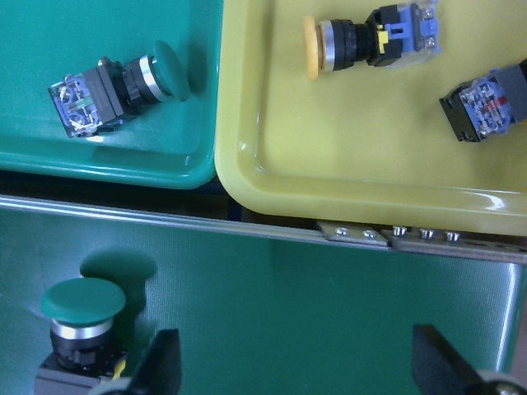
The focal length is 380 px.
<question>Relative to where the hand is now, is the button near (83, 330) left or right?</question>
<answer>It's left for the button near (83, 330).</answer>
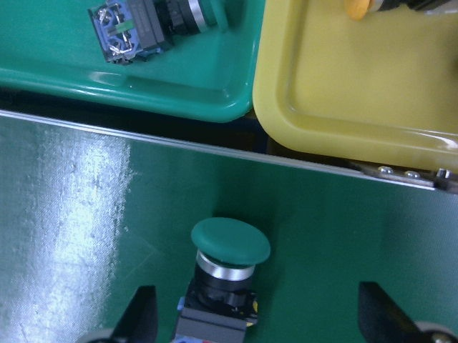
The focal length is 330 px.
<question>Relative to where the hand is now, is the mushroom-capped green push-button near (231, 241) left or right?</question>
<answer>It's left for the mushroom-capped green push-button near (231, 241).</answer>
